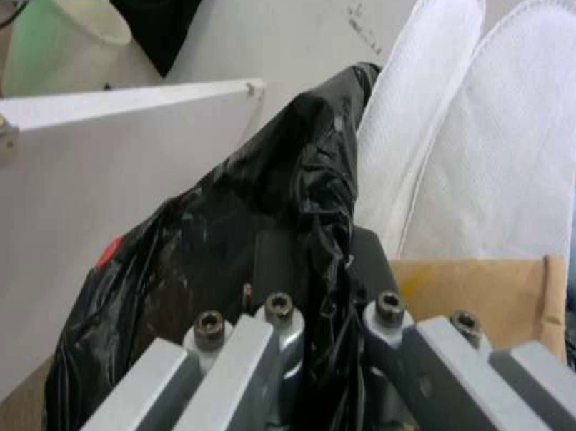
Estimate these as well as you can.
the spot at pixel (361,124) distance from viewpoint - 15 centimeters
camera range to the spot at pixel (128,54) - 105 centimeters
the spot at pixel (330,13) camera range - 96 centimeters
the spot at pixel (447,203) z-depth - 19 centimeters
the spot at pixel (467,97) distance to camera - 18 centimeters
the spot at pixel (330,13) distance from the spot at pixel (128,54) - 61 centimeters
